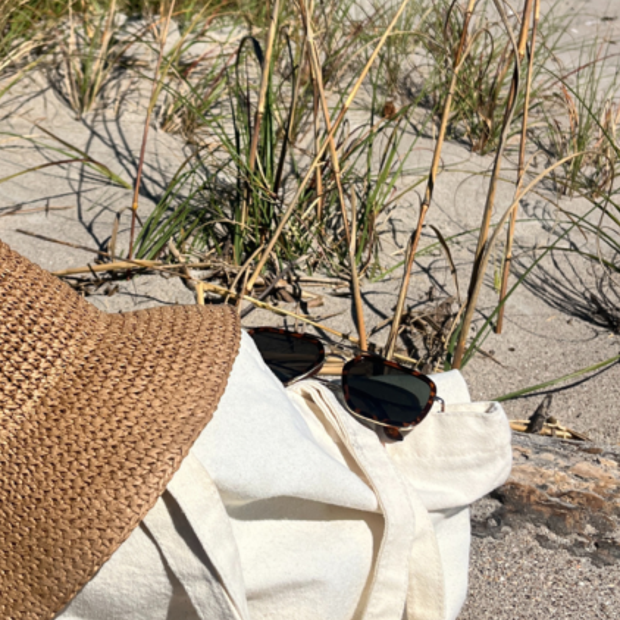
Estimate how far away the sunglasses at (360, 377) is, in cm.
132.2
